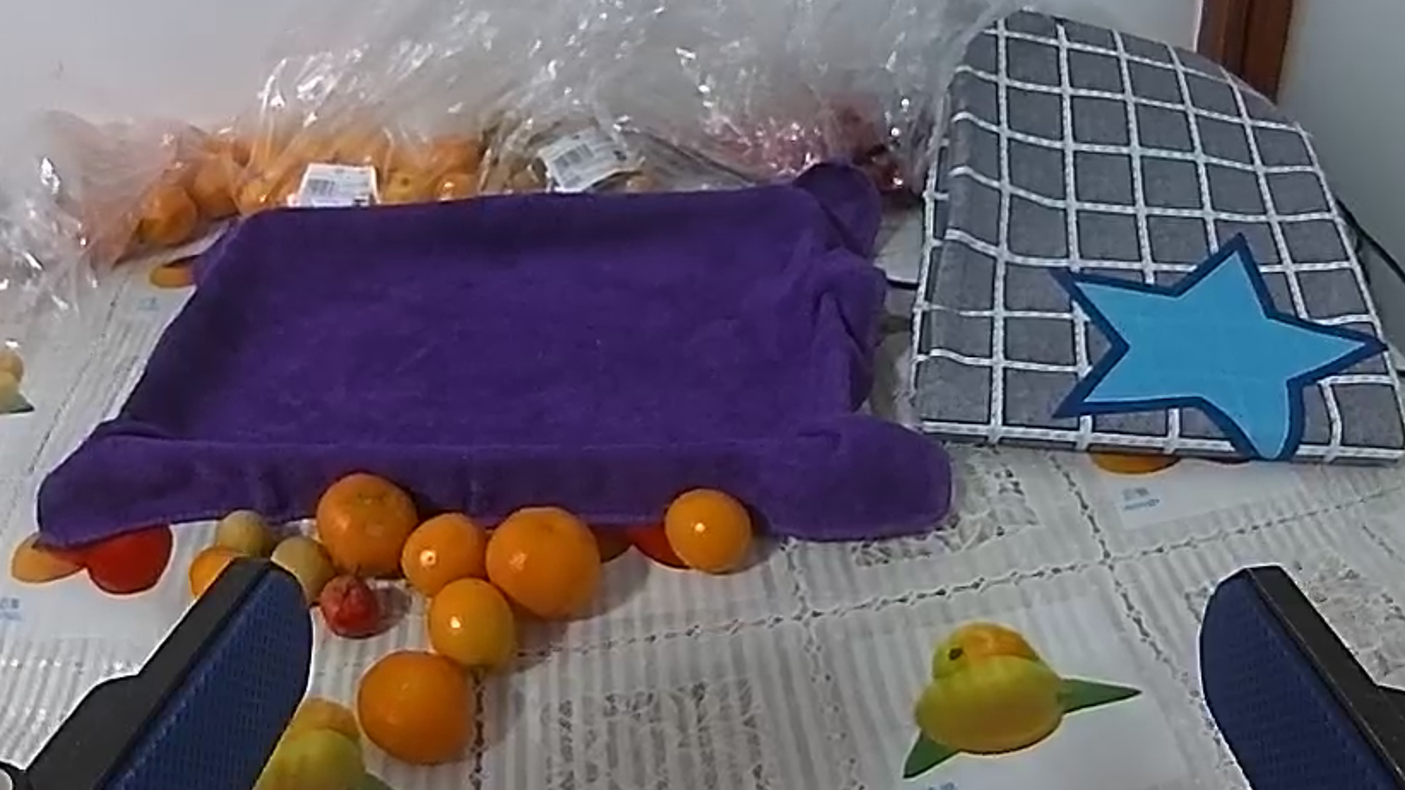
Q1. If something is placed just right of the round tangerine at pixel [445, 551] in the picture, is it on the side of the round tangerine at pixel [445, 551] that faces the blue star?
A1. Yes

Q2. When swapping the round tangerine at pixel [445, 551] and the blue star, which object travels toward the right of the frame: the blue star or the round tangerine at pixel [445, 551]?
A2. The round tangerine

